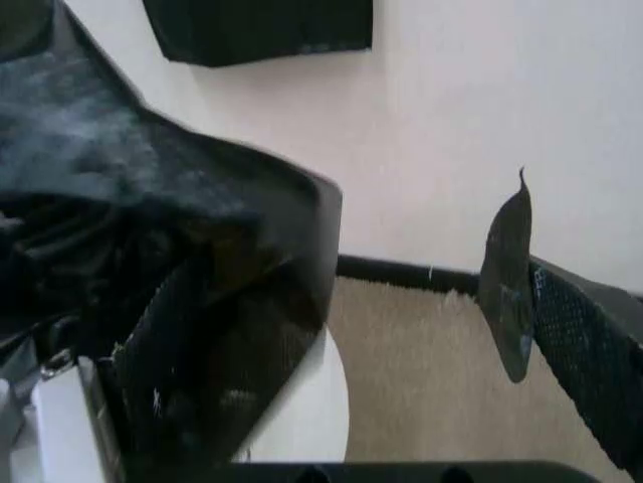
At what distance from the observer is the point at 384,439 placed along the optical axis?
1.805ft

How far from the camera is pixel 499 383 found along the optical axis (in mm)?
561

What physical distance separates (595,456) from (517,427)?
4.06 inches

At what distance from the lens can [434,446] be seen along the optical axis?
532 millimetres

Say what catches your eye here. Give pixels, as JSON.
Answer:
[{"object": "bag", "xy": [171, 262]}]

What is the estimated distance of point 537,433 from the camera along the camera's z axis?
0.515 meters

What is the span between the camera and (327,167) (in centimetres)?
56.2

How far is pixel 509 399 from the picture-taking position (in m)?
0.546

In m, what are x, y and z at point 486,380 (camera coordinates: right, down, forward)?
(0.297, 0.180, 0.567)

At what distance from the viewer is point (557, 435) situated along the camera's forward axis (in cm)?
50.7

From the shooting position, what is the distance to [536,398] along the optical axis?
538 millimetres

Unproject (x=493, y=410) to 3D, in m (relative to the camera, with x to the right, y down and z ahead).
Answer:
(0.297, 0.209, 0.543)
